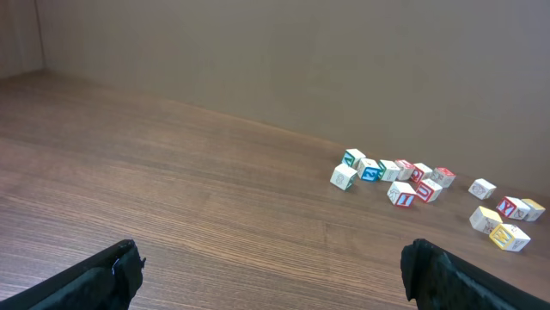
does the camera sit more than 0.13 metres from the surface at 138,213 yes
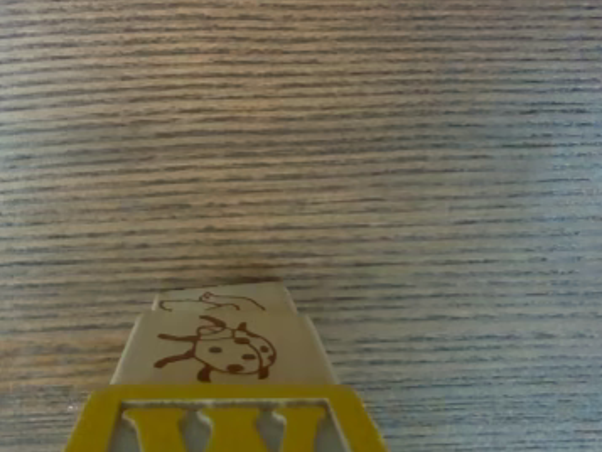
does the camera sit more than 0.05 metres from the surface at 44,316 yes
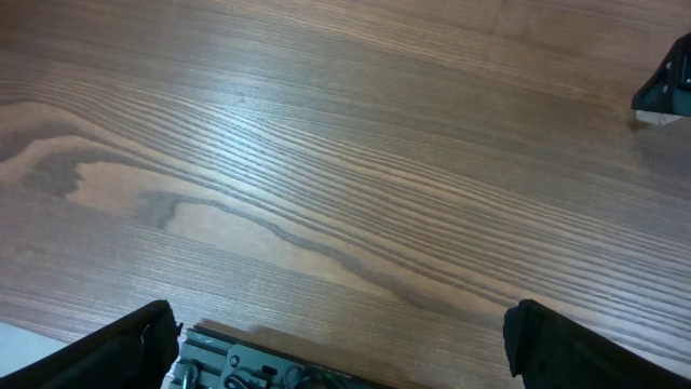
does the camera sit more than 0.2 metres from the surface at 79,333 yes
